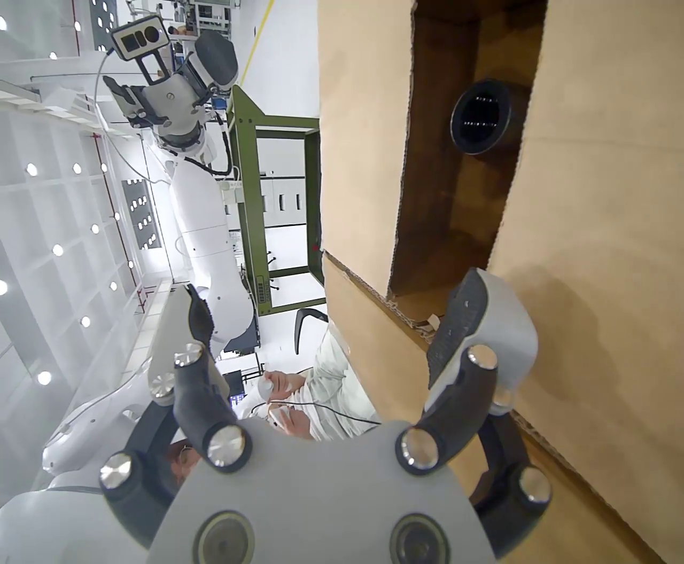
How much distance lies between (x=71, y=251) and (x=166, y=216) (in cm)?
205.0

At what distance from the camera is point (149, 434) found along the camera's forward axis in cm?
6.8

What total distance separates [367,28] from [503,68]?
130 millimetres

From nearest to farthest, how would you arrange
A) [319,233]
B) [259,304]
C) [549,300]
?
[549,300], [259,304], [319,233]

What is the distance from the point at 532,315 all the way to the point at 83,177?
27.075 feet

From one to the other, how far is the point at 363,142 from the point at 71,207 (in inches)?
296.04

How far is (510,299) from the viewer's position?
0.266 ft

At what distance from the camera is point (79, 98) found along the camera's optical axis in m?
4.691

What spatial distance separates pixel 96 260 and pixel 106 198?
1640 millimetres

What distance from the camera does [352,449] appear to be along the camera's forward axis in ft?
0.188

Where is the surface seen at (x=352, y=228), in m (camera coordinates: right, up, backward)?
(0.016, 0.036, -0.210)

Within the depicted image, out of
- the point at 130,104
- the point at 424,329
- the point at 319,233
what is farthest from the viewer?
the point at 319,233

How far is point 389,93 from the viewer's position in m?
0.135

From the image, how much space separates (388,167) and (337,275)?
0.418 feet

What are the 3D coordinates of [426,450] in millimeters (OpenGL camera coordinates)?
(21, -40, -55)

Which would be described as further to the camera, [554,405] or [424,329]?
[424,329]

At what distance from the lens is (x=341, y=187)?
0.691 feet

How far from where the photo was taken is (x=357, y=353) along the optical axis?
0.816ft

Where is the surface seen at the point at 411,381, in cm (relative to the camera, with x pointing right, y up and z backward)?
(5.3, -7.5, -17.1)

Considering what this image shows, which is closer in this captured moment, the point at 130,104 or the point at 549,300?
the point at 549,300

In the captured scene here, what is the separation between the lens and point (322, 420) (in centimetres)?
77.2

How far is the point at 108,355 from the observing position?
5006mm
